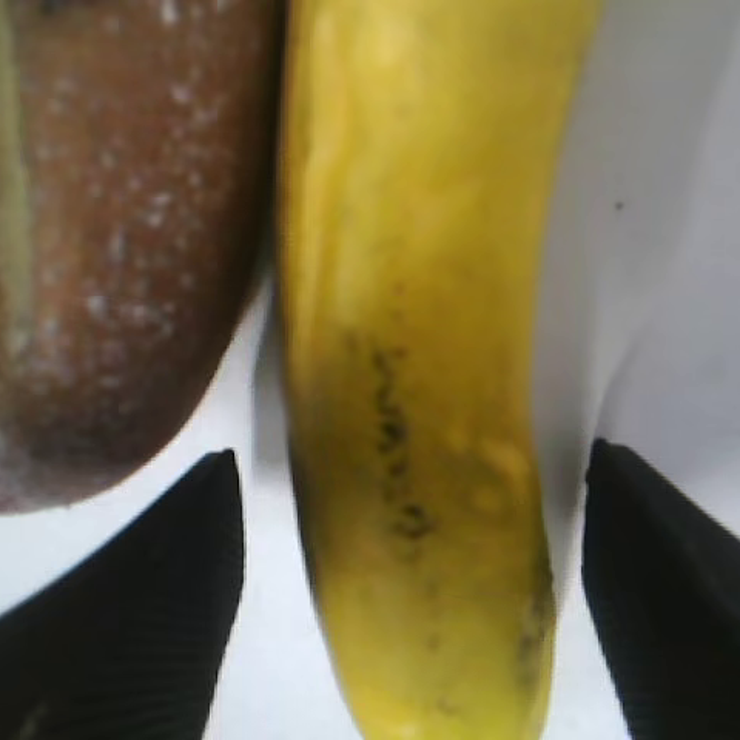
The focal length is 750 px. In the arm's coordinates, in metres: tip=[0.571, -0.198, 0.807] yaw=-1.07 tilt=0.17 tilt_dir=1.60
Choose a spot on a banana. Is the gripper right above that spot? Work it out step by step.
Banana: at (426, 107)
Where the gripper would land: (411, 500)
Offset right in the image ≈ 0.005 m
Offset up in the image ≈ 0.062 m
Image right, in the arm's axes = (cos(yaw), sin(yaw)) = (cos(-1.07), sin(-1.07)) = (0.480, -0.877)
Image up, in the arm's axes = (-sin(yaw), cos(yaw)) = (0.877, 0.480)
Move = offset right × image right + offset up × image up = 0.005 × (0.480, -0.877) + 0.062 × (0.877, 0.480) = (0.057, 0.025) m
Goal = tip + move = (0.571, -0.198) + (0.057, 0.025) = (0.628, -0.173) m
Distance to move = √(0.057² + 0.025²) = 0.062 m
Lined up (within 0.02 m)? 0.062 ≥ 0.02, so no
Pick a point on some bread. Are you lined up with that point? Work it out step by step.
Bread: at (97, 131)
Where the gripper would land: (411, 500)
Offset right in the image ≈ -0.023 m
Offset up in the image ≈ 0.060 m
Image right, in the arm's axes = (cos(yaw), sin(yaw)) = (cos(-1.07), sin(-1.07)) = (0.480, -0.877)
Image up, in the arm's axes = (-sin(yaw), cos(yaw)) = (0.877, 0.480)
Move = offset right × image right + offset up × image up = -0.023 × (0.480, -0.877) + 0.060 × (0.877, 0.480) = (0.042, 0.049) m
Goal = tip + move = (0.571, -0.198) + (0.042, 0.049) = (0.613, -0.149) m
Distance to move = √(0.042² + 0.049²) = 0.065 m
Lined up (within 0.02 m)? 0.065 ≥ 0.02, so no
